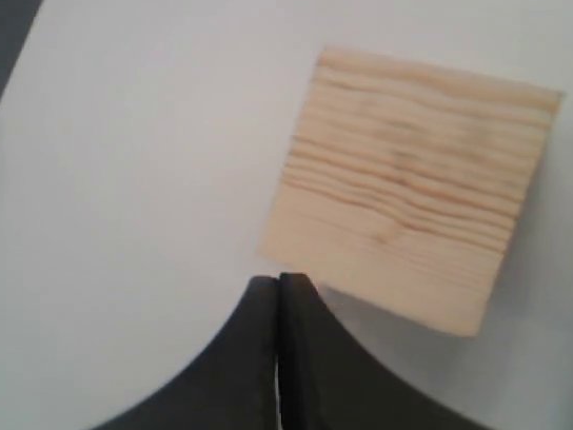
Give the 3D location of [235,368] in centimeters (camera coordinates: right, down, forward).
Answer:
(-0.8, 2.3, 7.9)

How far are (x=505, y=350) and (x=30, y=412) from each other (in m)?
0.308

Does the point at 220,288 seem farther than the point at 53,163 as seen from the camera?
No

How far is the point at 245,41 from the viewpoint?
286 millimetres

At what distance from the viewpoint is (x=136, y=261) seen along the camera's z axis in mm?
321

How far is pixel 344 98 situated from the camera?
0.586 feet

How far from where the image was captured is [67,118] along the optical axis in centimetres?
34.1

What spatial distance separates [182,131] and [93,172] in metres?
0.073

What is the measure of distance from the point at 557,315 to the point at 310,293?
16.3 cm

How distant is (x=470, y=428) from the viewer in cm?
6.2

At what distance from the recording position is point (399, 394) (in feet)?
0.234

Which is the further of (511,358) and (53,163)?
(53,163)

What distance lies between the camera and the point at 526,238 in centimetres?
23.1

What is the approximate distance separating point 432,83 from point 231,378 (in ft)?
0.413

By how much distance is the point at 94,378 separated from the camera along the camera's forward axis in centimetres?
33.7

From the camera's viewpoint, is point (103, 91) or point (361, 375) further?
point (103, 91)

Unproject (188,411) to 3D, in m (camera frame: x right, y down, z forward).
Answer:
(-0.012, 0.024, 0.065)

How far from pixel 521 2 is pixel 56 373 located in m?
0.346

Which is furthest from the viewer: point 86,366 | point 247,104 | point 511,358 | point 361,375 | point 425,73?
point 86,366

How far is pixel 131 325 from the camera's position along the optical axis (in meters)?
0.324

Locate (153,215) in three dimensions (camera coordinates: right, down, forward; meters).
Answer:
(-0.081, 0.000, 0.315)

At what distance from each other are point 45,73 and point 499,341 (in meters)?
0.321

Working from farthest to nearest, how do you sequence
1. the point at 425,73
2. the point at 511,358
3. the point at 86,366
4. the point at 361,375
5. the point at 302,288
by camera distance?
the point at 86,366 > the point at 511,358 > the point at 425,73 > the point at 302,288 > the point at 361,375
